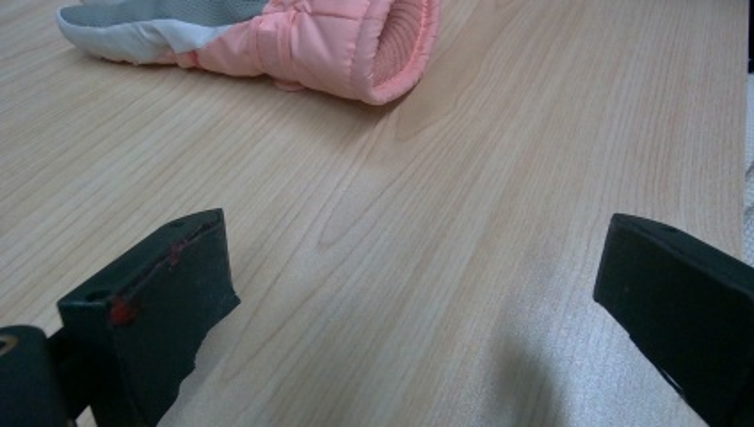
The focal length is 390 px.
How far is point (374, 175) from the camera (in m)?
0.153
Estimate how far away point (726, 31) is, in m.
0.206
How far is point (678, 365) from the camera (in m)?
0.070
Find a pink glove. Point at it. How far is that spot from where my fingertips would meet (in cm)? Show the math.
Where the fingertips would meet: at (409, 239), depth ≈ 11.4 cm
Pink glove: at (347, 48), depth ≈ 14.8 cm
Ahead = object depth − fingertip depth = 14.8 − 11.4 = 3.4 cm
Right of the fingertips ≈ -2.1 cm
Down from the fingertips ≈ -7.1 cm
Straight-line distance = √(ahead² + right² + down²) = √(3.4² + (-2.1)² + (-7.1)²) = 8.1 cm
